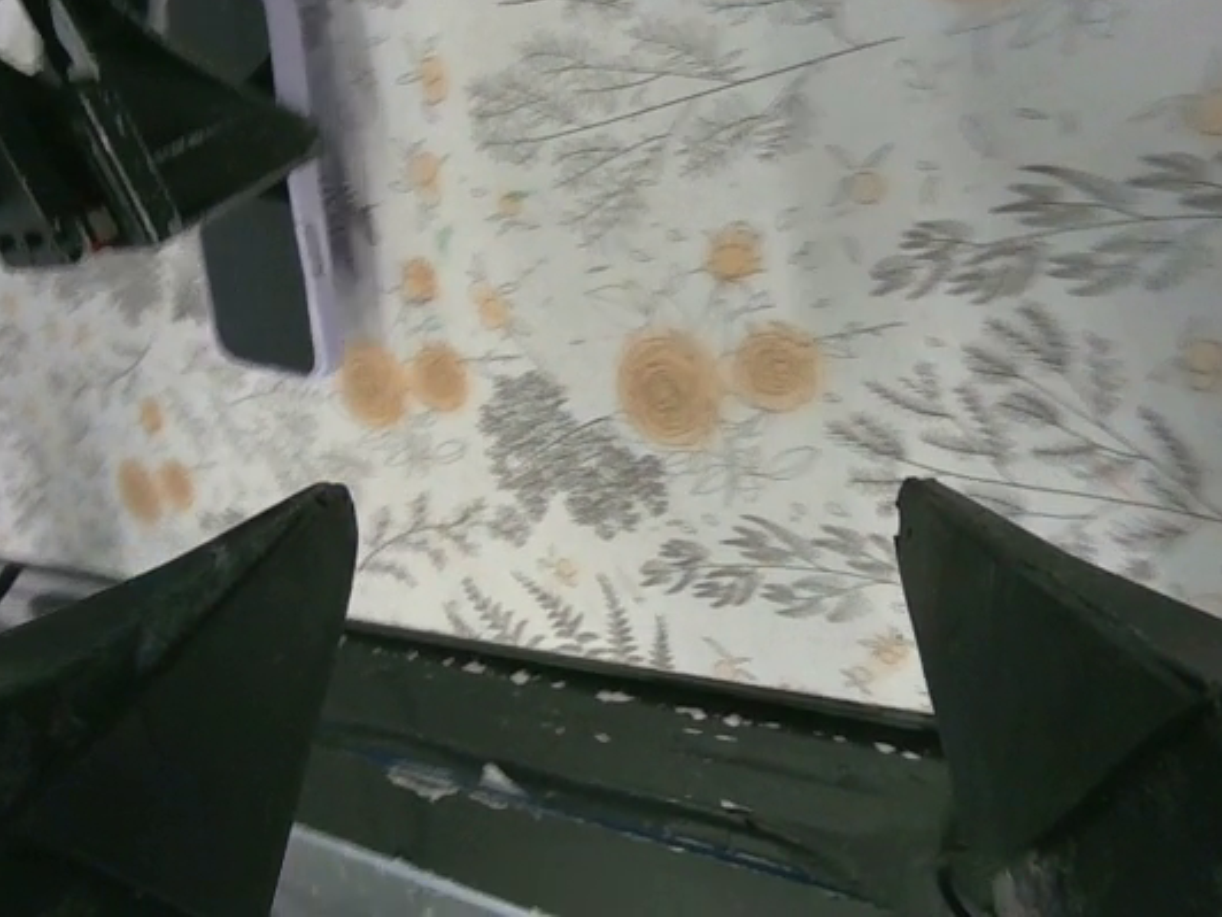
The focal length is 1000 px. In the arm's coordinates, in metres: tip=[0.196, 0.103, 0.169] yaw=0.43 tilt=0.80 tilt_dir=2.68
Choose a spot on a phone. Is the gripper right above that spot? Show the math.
Phone: pixel (230, 19)
Spot straight below the gripper: (944, 303)
Offset right in the picture ≈ -0.245 m
Offset up in the picture ≈ 0.085 m
Picture right, in the arm's axes = (cos(yaw), sin(yaw)) = (cos(0.43), sin(0.43)) = (0.909, 0.417)
Picture up, in the arm's axes = (-sin(yaw), cos(yaw)) = (-0.417, 0.909)
Move = offset right * picture right + offset up * picture up = -0.245 * (0.909, 0.417) + 0.085 * (-0.417, 0.909) = (-0.258, -0.025) m
Goal = tip + move = (0.196, 0.103) + (-0.258, -0.025) = (-0.062, 0.078) m
Length of the move = sqrt((-0.258)^2 + (-0.025)^2) = 0.259 m
Lined up (within 0.02 m)? 0.259 >= 0.02, so no
